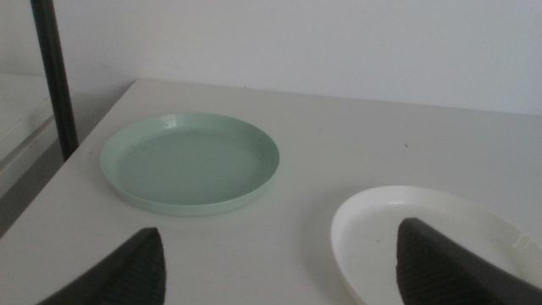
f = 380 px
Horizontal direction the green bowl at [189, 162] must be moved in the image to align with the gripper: right.
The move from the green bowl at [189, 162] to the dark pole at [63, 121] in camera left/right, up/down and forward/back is 0.134 m to the left, 0.045 m up and 0.013 m back.
